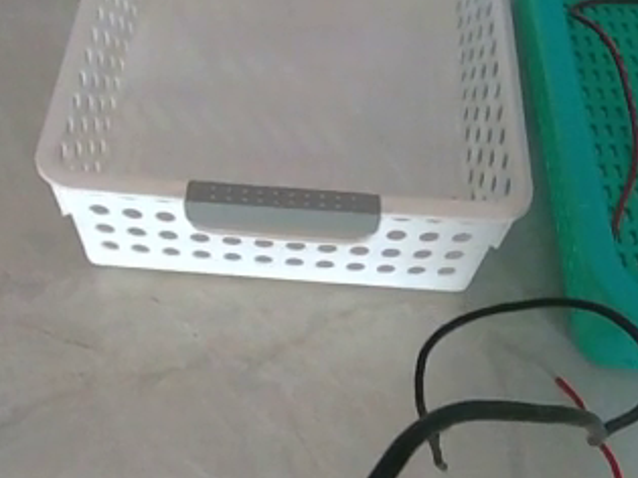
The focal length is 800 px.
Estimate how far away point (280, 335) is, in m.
0.39
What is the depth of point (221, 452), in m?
0.35
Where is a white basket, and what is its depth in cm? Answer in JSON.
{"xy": [288, 94], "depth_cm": 46.5}
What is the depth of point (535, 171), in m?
0.44
